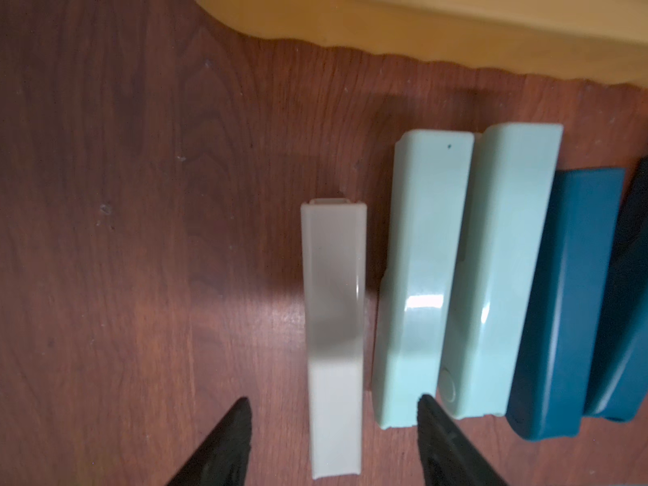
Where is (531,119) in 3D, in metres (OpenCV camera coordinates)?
(0.109, -0.061, 0.137)

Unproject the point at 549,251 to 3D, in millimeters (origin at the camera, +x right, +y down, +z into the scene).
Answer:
(106, 4, 122)

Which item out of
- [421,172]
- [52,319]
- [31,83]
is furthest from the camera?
[52,319]

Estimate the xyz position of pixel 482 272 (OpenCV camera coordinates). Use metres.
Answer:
(0.072, 0.013, 0.119)

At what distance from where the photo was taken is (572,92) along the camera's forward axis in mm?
135

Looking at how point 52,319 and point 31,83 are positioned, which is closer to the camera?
point 31,83

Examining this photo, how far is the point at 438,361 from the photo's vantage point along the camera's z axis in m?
0.128

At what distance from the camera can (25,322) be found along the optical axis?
5.97 inches

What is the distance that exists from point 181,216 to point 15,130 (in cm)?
7.9

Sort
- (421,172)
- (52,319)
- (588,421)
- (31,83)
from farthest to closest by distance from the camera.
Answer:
(588,421) → (52,319) → (31,83) → (421,172)

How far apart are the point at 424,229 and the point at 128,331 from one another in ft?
0.532

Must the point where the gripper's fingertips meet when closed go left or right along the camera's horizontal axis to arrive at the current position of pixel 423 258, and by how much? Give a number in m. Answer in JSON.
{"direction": "right", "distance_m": 0.038}

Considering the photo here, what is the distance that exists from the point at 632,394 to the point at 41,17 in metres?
0.332

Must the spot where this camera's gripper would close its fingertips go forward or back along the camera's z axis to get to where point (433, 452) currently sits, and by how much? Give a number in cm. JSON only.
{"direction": "back", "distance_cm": 1.8}

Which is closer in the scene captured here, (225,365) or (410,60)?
(410,60)

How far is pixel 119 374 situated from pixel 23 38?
0.157 metres

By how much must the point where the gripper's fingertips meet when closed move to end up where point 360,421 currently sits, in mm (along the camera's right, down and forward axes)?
(13, 33, 41)

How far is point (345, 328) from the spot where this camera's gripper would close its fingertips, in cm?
3.2

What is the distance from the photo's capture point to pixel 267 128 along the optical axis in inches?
5.37

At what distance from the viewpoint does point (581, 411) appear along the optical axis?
0.136m

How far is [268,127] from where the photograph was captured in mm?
136

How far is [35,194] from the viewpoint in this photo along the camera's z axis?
14.0cm

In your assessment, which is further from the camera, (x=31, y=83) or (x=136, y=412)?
(x=136, y=412)

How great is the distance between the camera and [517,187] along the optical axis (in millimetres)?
109

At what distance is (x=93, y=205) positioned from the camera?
14.1 centimetres

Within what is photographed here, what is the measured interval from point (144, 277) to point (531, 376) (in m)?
0.210

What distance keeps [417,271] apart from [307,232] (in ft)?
0.166
